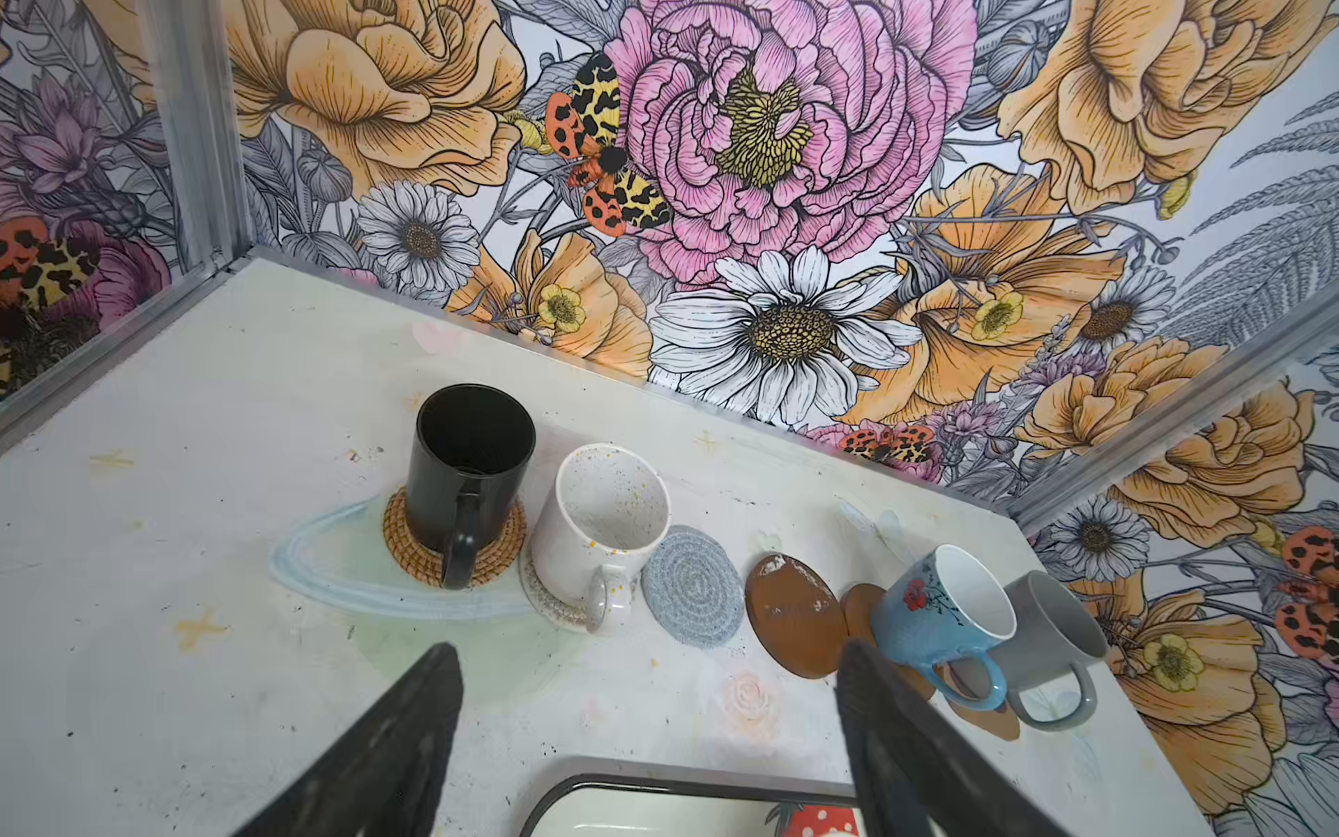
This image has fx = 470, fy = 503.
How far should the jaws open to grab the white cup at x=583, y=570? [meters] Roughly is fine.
0.08 meters
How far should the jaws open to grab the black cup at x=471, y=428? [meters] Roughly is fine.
0.07 meters
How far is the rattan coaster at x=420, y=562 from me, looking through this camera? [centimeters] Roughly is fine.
35 centimeters
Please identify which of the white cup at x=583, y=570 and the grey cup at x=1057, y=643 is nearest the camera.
the white cup
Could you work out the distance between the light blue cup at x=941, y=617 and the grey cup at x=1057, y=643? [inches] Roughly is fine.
5 inches
